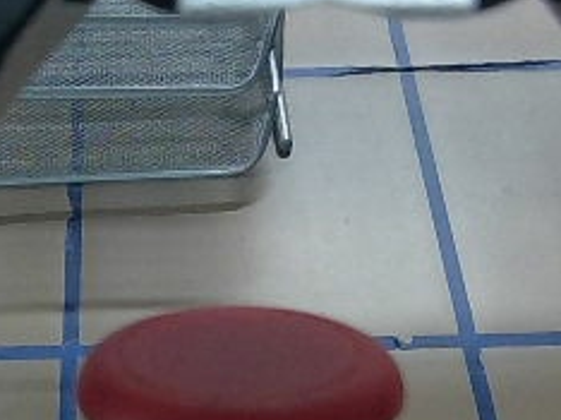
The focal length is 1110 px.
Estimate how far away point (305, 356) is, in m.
0.132
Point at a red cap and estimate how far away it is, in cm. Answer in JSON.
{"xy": [233, 402], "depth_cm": 12.0}
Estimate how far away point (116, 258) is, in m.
0.708
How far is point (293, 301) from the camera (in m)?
0.684
